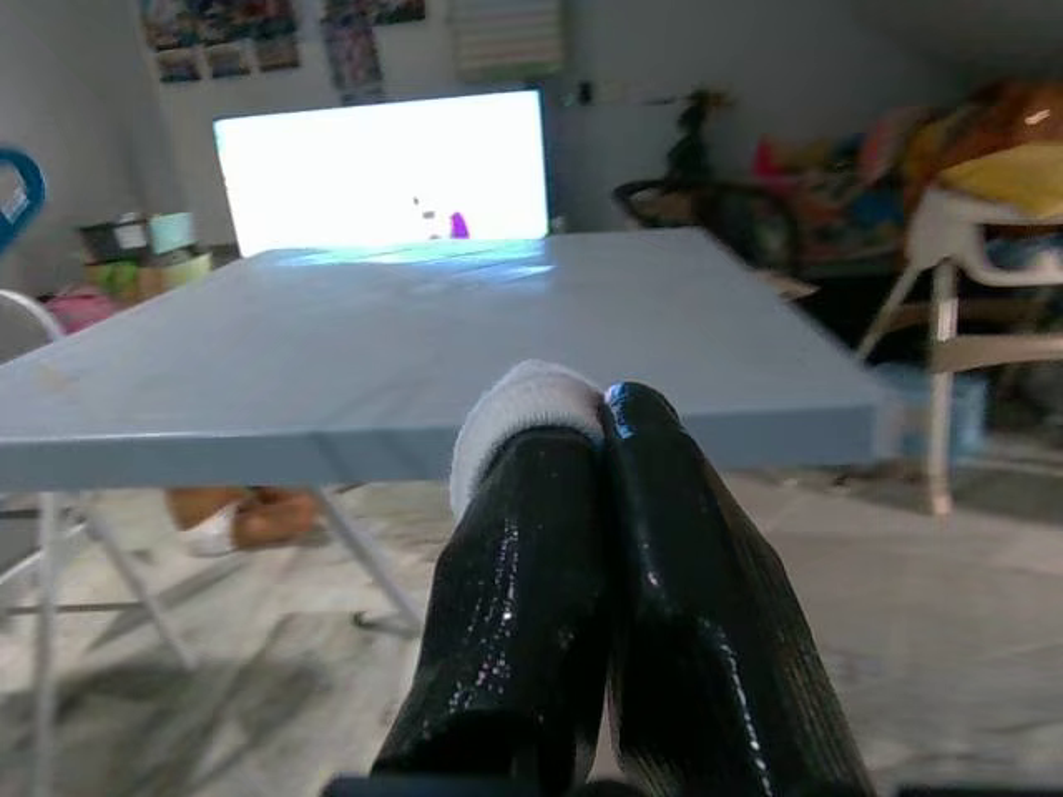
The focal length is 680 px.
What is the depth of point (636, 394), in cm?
8.6
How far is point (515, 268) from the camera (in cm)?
87.3
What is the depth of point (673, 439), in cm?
7.7
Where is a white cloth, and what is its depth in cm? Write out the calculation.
Pixel: (519, 409)
Edges: (452, 464), (590, 381)
Apparent size = sqrt((590 - 452)^2 + (464 - 381)^2) = 161 px
Real size: about 2.2 cm
Distance from the camera = focal length * real size / apparent size = 680 * 2.2 / 161 = 9.3 cm
